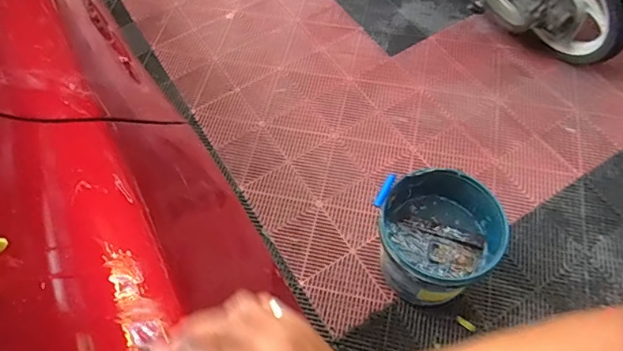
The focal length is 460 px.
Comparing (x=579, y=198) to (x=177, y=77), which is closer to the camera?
(x=579, y=198)

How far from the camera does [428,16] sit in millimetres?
2104

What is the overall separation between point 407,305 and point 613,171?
915mm

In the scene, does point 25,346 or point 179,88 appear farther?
point 179,88

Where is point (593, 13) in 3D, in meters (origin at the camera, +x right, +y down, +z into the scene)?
(1.007, -0.578, 1.645)

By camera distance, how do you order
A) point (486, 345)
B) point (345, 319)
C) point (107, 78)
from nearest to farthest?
point (486, 345) < point (107, 78) < point (345, 319)

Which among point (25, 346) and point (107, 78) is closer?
point (25, 346)

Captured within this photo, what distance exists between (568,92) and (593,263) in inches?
26.62

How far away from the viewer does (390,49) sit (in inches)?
79.86

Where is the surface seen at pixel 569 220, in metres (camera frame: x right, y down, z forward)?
(0.865, 0.150, 1.543)

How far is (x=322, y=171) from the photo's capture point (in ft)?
5.440

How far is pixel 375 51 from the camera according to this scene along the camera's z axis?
6.420 ft

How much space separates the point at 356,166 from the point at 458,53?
0.705 m

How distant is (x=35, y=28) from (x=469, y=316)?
130.6 centimetres

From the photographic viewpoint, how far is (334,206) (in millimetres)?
1575

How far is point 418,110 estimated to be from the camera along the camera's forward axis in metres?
1.777

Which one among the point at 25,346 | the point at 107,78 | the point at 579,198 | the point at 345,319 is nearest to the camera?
the point at 25,346

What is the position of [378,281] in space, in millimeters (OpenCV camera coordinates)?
(208, 332, 1436)

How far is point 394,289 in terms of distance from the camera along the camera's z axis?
1403 mm

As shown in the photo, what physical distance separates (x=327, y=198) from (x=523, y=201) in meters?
0.668

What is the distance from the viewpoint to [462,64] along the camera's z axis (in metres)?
1.877

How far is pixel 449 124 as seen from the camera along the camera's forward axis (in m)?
1.737

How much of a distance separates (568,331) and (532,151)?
1.454m
